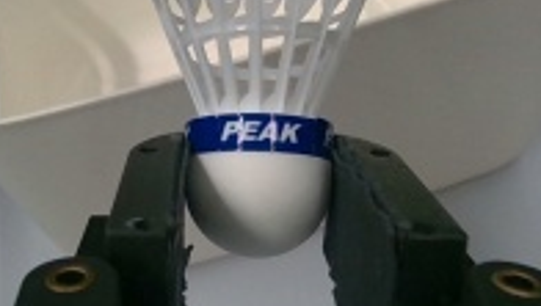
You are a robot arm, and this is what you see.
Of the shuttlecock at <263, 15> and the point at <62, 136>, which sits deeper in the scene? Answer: The point at <62, 136>
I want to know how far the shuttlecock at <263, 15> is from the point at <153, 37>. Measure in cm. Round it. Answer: Around 30 cm
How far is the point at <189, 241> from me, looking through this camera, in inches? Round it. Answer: Around 11 in
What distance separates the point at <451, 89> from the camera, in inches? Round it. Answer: Around 9 in
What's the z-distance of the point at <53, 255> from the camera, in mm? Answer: Around 307 mm
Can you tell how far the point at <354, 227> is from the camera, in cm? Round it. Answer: Around 9 cm
